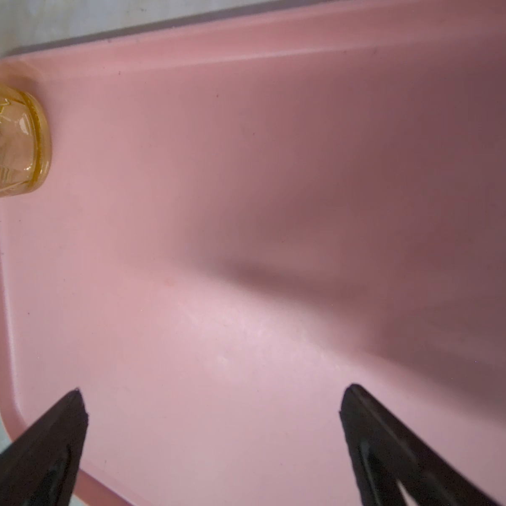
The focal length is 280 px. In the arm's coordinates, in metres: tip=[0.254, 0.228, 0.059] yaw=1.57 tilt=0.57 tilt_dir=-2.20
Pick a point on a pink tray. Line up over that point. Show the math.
Pink tray: at (330, 201)
Where the gripper would land: (254, 342)
Error right in the image: about 0.031 m
Error up in the image: about 0.062 m
Image right, in the arm's axes = (cos(yaw), sin(yaw)) = (cos(1.57), sin(1.57)) = (0.001, 1.000)
Image up, in the arm's axes = (-sin(yaw), cos(yaw)) = (-1.000, 0.001)
Move = error right * image right + error up * image up = 0.031 * (0.001, 1.000) + 0.062 * (-1.000, 0.001) = (-0.062, 0.031) m
Goal = tip + move = (0.254, 0.228) + (-0.062, 0.031) = (0.192, 0.259) m
Distance to move = sqrt((-0.062)^2 + 0.031^2) = 0.069 m
Lined up before the move (within 0.02 m)? 0.069 >= 0.02, so no
